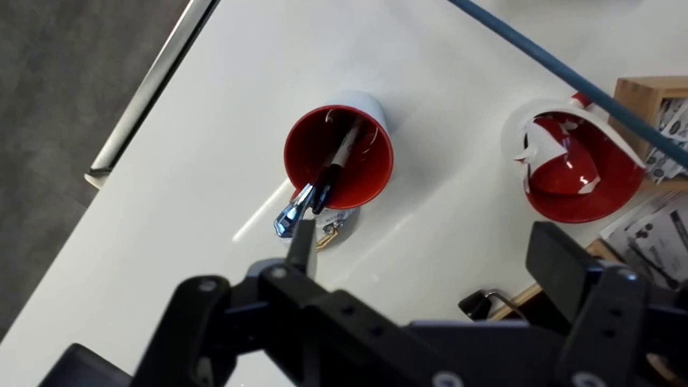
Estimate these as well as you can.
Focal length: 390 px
Q1. How far away from the viewer does pixel column 623, row 356 sit? Report lengths in meters. No need to be exact.
A1. roughly 0.08 m

Q2. Pick the farther one: pixel column 59, row 106 or the wooden box at column 635, row 94.
A2. pixel column 59, row 106

Q3. How far away does the pen at column 332, row 168 sit from the point where this was shot? Report lengths in meters. No need to be exact.
A3. roughly 0.36 m

Q4. Is the red-and-white cup at column 564, row 210 in excess of 0.6 m from the lens? Yes or no?
A4. no

Q5. How far does the white worktop at column 215, row 145 lie from the point of view of this shot? Report lengths in meters. No need to be exact.
A5. roughly 0.45 m

Q6. Let me know the depth of the upright red-lined mug at column 371, row 180. Report lengths in meters. No need to be exact.
A6. roughly 0.35 m

Q7. How far away does pixel column 363, row 47 sit from the point where this was shot? Report lengths in meters. No need to be exact.
A7. roughly 0.39 m

Q8. Looking at this photo, what's the depth of pixel column 195, row 102? Report lengths in meters. No need to be exact.
A8. roughly 0.43 m

